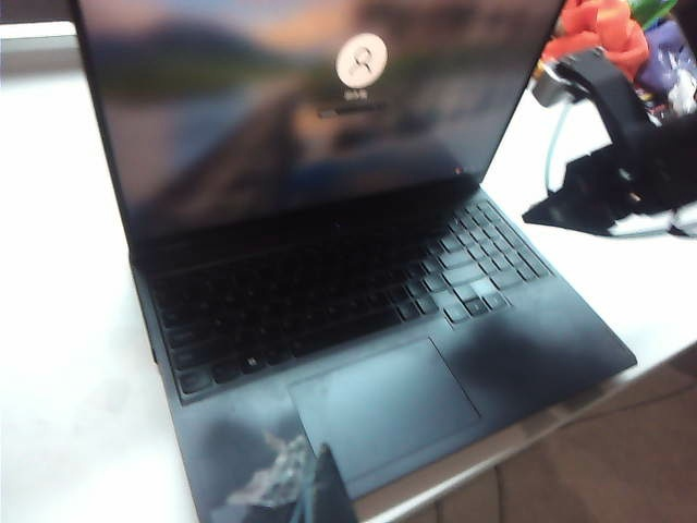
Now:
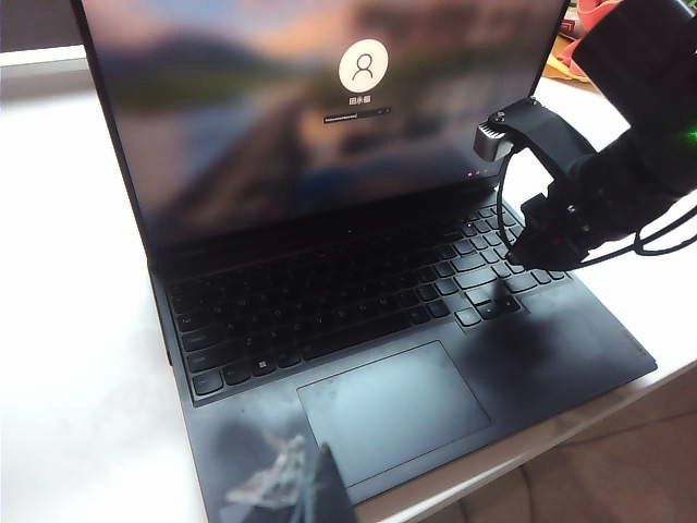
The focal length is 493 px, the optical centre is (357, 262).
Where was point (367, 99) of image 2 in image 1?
[363, 94]
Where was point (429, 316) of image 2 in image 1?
[418, 312]
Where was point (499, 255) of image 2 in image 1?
[485, 252]
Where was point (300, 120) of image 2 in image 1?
[294, 113]
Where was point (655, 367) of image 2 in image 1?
[634, 362]
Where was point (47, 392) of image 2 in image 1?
[26, 390]
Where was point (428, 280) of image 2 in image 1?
[417, 276]
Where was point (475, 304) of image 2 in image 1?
[463, 301]
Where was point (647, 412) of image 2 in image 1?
[609, 401]
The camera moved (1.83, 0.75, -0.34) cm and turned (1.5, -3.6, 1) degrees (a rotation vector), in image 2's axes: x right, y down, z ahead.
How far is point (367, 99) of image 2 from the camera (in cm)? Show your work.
Match in image 1: (363, 94)
Lens distortion: small
Without the rotation = (363, 94) rotated by (-1.5, 3.6, -1) degrees = (391, 108)
Shift in x = 391 - 367 = 24 px
Pixels from centre = 391 - 357 = 34 px
Depth = (focal length · move right - pixels from centre · move ahead) / shift = (493 · 1.83 - 34 · (-0.34)) / 24 = (902.19 - (-11.56)) / 24 = 913.75 / 24 = 38.1 cm
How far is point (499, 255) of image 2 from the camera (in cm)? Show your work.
Match in image 1: (485, 252)
Lens distortion: small
Without the rotation = (485, 252) rotated by (-1.5, 3.6, -1) degrees = (519, 262)
Shift in x = 519 - 499 = 20 px
Pixels from centre = 519 - 357 = 162 px
Depth = (focal length · move right - pixels from centre · move ahead) / shift = (493 · 1.83 - 162 · (-0.34)) / 20 = (902.19 - (-55.08)) / 20 = 957.27 / 20 = 47.9 cm
